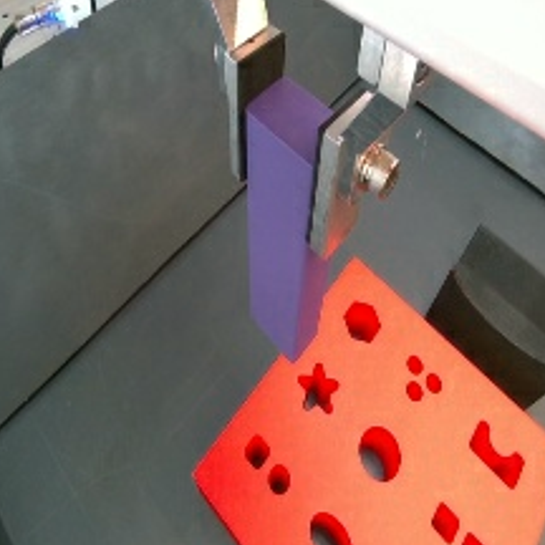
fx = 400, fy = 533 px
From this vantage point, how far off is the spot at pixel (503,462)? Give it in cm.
35.1 centimetres
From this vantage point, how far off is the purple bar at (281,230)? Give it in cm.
15.7 centimetres
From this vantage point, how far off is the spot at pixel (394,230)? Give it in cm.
49.5 centimetres
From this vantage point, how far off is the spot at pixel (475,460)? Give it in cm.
33.4 centimetres
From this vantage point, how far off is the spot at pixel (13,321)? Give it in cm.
37.2 centimetres
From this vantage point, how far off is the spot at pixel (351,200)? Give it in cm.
12.4 centimetres
